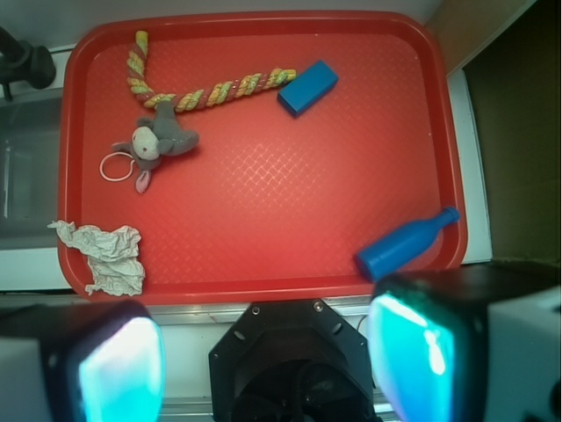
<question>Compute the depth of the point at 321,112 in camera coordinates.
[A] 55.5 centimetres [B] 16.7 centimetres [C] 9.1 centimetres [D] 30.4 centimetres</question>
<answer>D</answer>
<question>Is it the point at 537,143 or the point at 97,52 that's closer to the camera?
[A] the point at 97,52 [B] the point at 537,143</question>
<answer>B</answer>
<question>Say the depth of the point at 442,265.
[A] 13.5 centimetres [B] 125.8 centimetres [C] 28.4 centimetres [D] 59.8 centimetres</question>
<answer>C</answer>
